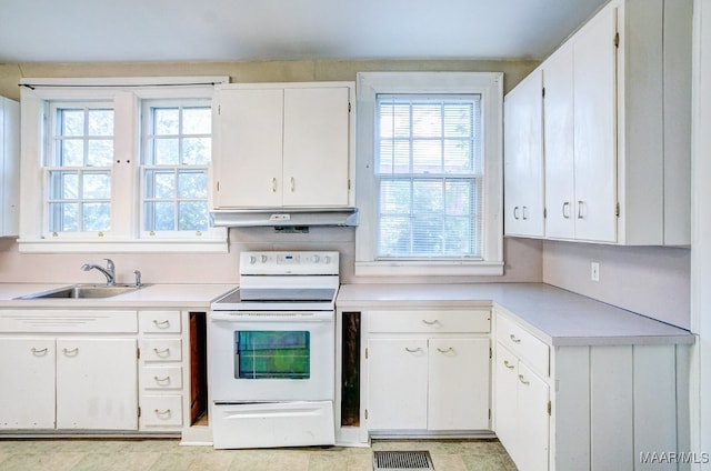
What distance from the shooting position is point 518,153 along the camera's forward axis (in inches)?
94.8

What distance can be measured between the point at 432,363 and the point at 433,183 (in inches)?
51.4

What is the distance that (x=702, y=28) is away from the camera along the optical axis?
4.68ft

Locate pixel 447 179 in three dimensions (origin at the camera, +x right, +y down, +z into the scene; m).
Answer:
(0.69, -0.42, 2.77)

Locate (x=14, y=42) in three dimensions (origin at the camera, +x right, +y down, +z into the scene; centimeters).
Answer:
(-230, -130, 248)

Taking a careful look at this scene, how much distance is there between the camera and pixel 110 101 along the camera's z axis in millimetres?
2809

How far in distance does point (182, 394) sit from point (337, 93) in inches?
82.7

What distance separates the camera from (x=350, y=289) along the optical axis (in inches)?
98.9

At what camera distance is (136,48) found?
2549 mm

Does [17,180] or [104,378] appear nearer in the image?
[104,378]

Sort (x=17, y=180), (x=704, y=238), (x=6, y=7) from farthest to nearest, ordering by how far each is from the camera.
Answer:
1. (x=17, y=180)
2. (x=6, y=7)
3. (x=704, y=238)

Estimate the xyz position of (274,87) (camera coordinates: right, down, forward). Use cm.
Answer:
(-54, -99, 244)

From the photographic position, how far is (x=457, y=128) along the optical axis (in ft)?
9.11

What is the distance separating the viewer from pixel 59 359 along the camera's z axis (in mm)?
2166

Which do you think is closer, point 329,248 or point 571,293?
point 571,293

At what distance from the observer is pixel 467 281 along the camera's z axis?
108 inches

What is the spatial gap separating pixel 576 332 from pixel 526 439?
24.0 inches

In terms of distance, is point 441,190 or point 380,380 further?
point 441,190

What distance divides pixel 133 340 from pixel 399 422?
1.64 m

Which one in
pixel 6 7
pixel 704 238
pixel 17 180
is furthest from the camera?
pixel 17 180

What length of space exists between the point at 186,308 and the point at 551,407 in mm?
1938

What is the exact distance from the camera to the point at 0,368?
2162mm

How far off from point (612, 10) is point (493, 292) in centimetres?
156
